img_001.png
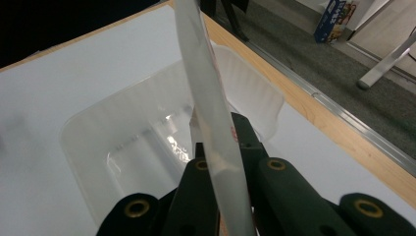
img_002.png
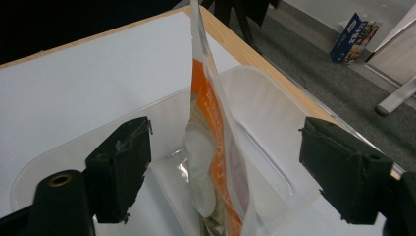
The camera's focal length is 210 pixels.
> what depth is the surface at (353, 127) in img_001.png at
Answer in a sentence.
The surface at (353, 127) in img_001.png has a depth from the camera of 106.1 centimeters.
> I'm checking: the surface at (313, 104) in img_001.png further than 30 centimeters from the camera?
Yes
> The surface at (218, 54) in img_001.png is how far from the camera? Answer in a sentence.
Looking through the camera, the surface at (218, 54) in img_001.png is about 30.9 centimeters away.
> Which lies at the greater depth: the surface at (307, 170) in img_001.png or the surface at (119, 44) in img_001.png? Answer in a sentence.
Seen from the camera, of the surface at (307, 170) in img_001.png and the surface at (119, 44) in img_001.png the further one is the surface at (119, 44) in img_001.png.
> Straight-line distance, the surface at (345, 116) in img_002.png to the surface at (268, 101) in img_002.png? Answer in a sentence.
As the crow flies, the surface at (345, 116) in img_002.png to the surface at (268, 101) in img_002.png is 107.9 centimeters.
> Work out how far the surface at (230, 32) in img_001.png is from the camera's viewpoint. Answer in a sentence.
The surface at (230, 32) in img_001.png has a depth from the camera of 140.2 centimeters.
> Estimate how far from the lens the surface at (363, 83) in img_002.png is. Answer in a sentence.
The photo places the surface at (363, 83) in img_002.png at a depth of 122.7 centimeters.
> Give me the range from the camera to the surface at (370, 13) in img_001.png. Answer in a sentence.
The photo places the surface at (370, 13) in img_001.png at a depth of 131.6 centimeters.
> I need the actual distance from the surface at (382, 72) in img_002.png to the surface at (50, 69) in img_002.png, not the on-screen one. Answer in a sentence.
The vector from the surface at (382, 72) in img_002.png to the surface at (50, 69) in img_002.png has a length of 162.2 centimeters.
